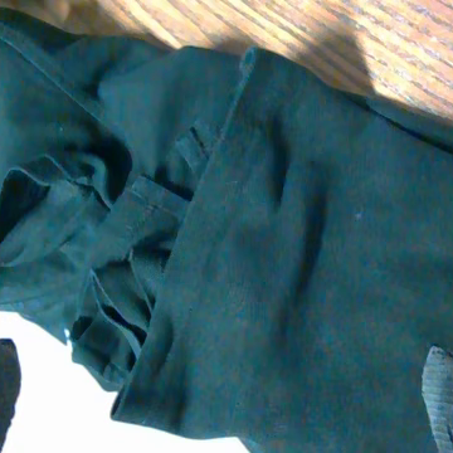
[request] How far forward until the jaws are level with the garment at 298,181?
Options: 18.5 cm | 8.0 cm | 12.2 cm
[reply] 12.2 cm
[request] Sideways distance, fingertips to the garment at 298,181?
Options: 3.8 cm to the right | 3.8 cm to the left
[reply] 3.8 cm to the right
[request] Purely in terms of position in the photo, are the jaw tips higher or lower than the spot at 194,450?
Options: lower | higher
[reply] higher
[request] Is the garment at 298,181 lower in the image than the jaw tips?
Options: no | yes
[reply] no
